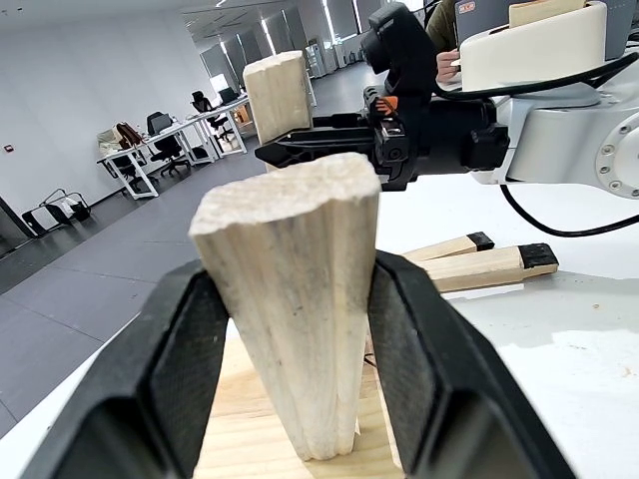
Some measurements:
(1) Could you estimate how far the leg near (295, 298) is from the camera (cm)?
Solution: 8.6
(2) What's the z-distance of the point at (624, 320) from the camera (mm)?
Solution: 226
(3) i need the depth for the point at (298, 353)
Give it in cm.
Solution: 10.2
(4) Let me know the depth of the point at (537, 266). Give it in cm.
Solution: 27.2
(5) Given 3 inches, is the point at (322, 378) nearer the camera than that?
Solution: no
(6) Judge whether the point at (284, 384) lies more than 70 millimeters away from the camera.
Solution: yes
